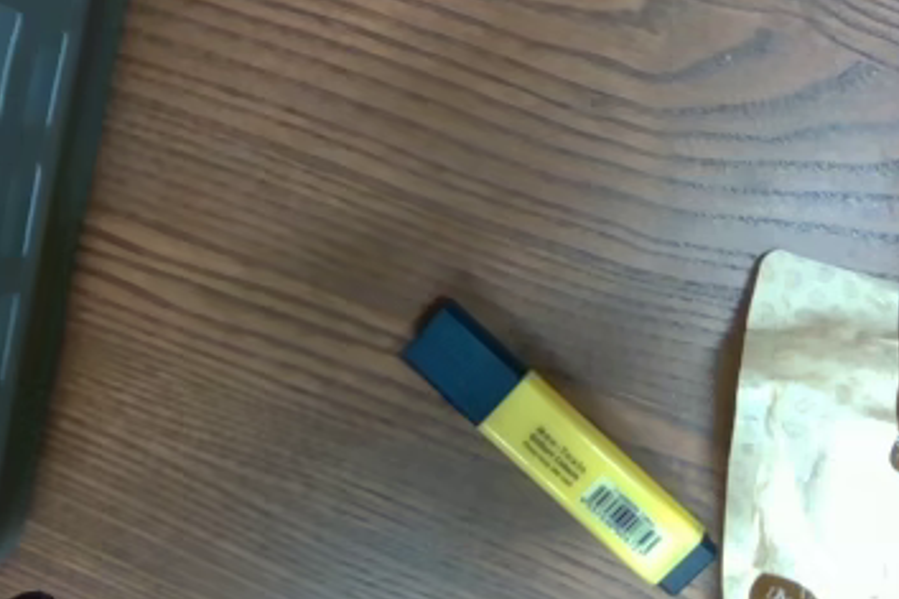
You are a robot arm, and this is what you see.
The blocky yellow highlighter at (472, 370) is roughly 0.024 m across.
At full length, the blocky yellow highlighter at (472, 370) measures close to 0.114 m.
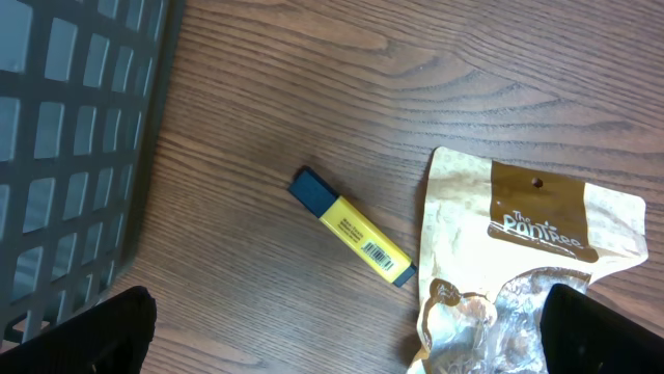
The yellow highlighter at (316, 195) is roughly 0.024 m across.
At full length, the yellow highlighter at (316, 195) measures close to 0.114 m.
